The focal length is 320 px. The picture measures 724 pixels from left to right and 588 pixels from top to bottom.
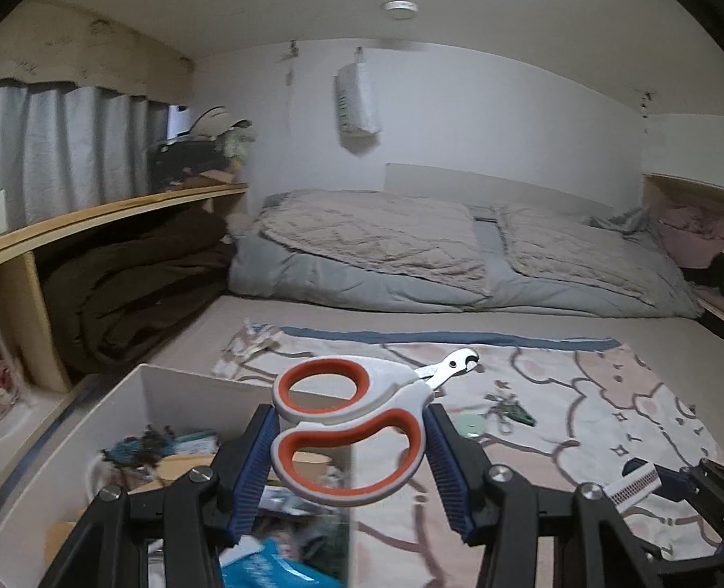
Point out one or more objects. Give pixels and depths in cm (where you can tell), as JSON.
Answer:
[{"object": "grey duvet", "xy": [456, 264], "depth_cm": 92.3}, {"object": "wooden shelf", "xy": [88, 222], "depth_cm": 41.0}, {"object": "white storage box", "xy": [61, 469]}]

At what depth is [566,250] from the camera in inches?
37.77

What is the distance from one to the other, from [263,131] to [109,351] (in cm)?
108.1

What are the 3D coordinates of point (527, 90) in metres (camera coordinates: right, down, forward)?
(0.719, -0.905, 1.071)

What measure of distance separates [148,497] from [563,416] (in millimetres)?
572

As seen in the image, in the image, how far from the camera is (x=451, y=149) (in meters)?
1.184

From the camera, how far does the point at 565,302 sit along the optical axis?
2.981ft

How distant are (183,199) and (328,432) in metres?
0.857

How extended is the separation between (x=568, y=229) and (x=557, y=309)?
0.356 m

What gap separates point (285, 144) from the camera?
3.885 feet

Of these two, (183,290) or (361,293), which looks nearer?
(183,290)

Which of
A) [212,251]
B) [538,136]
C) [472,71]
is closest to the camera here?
[212,251]

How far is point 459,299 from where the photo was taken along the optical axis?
895 mm

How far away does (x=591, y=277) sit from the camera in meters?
0.922

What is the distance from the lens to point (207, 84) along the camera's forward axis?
107.1cm

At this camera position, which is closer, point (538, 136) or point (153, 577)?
point (153, 577)

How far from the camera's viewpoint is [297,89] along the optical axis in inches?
43.29

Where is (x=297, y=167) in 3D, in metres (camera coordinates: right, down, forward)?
(-0.251, -0.514, 1.217)
